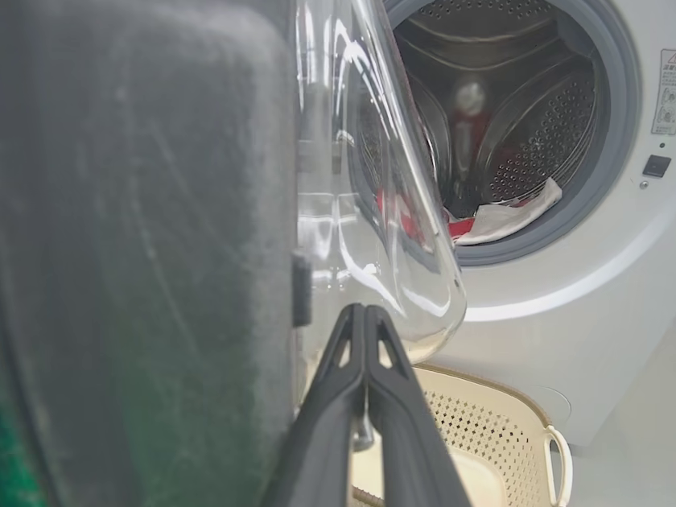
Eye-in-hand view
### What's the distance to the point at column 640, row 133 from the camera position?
The point at column 640, row 133 has a depth from the camera of 15 inches.

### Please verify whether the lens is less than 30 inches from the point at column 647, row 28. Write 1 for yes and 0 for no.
1

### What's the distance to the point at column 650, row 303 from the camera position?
From the lens, the point at column 650, row 303 is about 17 inches away.

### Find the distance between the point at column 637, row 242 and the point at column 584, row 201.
The 3D distance between the point at column 637, row 242 and the point at column 584, row 201 comes to 3 inches.

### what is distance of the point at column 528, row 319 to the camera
In camera coordinates, the point at column 528, row 319 has a depth of 19 inches.

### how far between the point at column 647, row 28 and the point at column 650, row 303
The straight-line distance between the point at column 647, row 28 and the point at column 650, row 303 is 12 inches.

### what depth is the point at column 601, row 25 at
Relative to the camera, the point at column 601, row 25 sits at a depth of 14 inches.

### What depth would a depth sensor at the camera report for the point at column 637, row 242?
From the viewpoint of this photo, the point at column 637, row 242 is 16 inches away.

